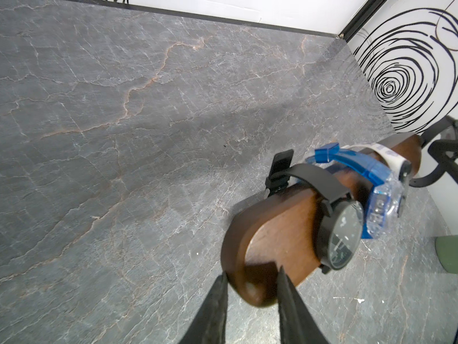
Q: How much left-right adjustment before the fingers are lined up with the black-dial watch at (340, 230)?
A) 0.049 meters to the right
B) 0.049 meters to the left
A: A
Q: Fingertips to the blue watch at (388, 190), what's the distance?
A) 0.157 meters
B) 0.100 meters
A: B
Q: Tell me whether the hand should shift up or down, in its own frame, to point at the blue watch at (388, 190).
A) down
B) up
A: B
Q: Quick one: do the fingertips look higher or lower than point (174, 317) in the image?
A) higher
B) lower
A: A
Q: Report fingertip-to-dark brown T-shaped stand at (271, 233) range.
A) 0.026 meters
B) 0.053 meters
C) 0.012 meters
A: A
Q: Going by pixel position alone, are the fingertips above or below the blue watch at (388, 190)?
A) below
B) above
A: A
